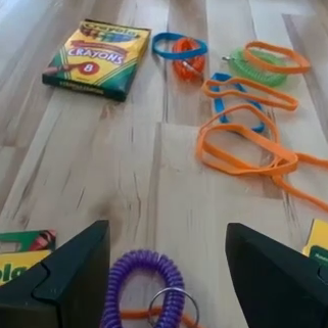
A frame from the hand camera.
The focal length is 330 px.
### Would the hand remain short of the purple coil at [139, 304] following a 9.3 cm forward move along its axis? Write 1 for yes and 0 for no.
0

